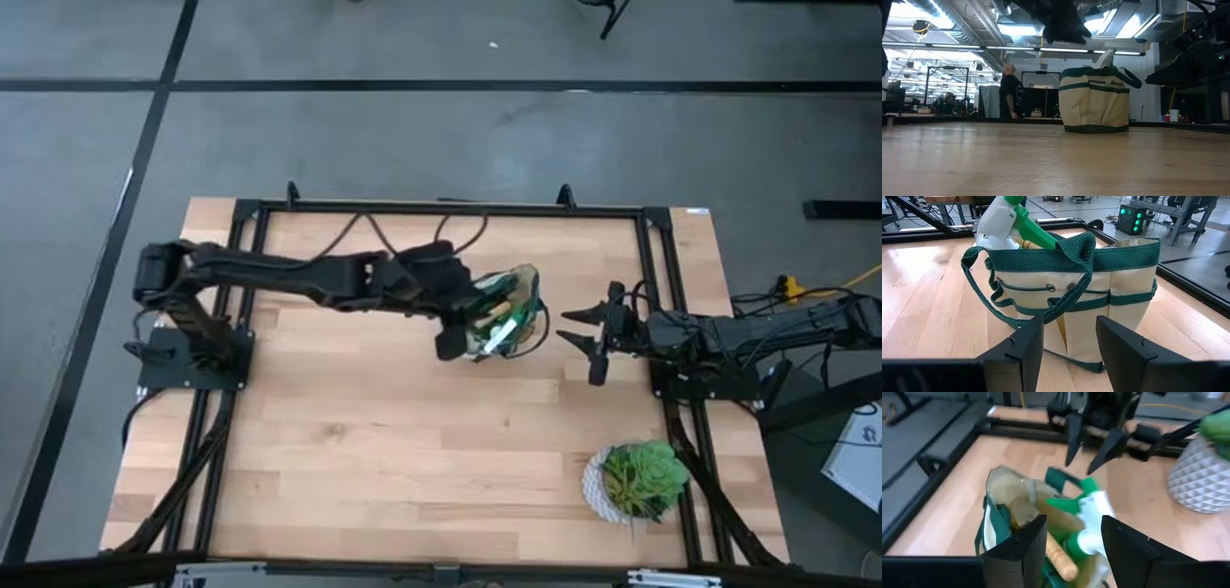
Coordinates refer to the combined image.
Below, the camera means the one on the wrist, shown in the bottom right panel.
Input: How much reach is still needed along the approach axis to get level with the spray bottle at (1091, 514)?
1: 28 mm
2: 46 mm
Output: 2: 46 mm
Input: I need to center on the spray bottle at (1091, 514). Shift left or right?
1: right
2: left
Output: 1: right
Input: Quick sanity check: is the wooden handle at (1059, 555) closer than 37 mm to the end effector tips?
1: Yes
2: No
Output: 2: No
